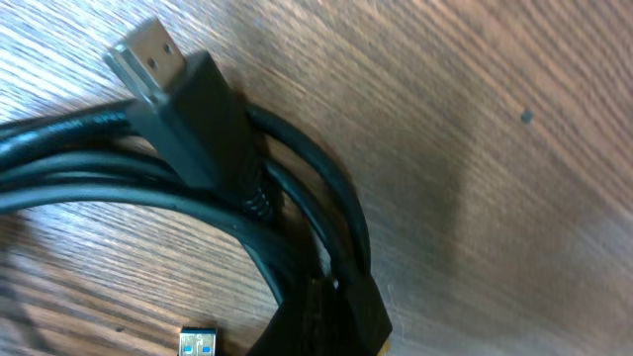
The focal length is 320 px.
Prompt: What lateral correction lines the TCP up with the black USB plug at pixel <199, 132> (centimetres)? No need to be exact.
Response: left 2

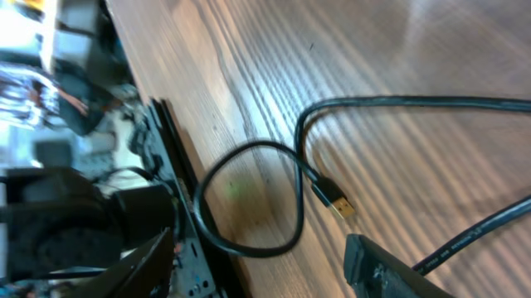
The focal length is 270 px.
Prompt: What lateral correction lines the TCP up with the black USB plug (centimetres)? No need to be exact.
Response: right 4

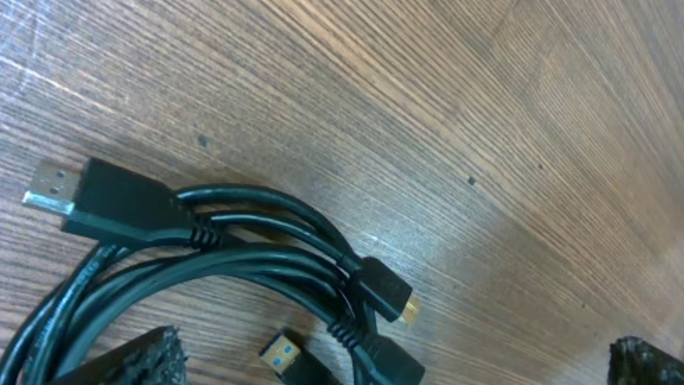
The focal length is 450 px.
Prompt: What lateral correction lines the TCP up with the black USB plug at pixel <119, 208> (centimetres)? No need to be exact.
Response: left 8

